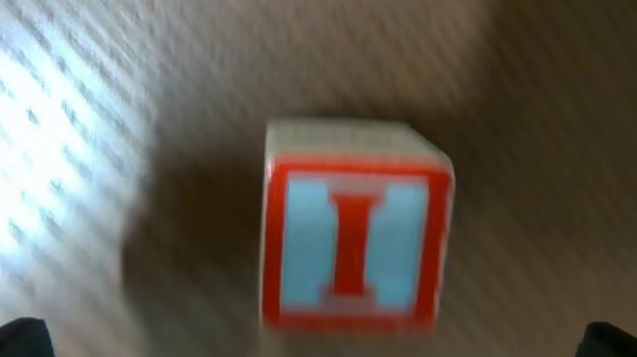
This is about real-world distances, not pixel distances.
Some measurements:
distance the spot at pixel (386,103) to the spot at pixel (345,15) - 2cm.
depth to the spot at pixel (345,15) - 11cm.
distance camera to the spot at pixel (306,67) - 11cm.
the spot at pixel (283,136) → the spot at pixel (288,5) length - 3cm.
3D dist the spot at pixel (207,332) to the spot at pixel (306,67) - 6cm.
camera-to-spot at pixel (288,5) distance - 10cm.
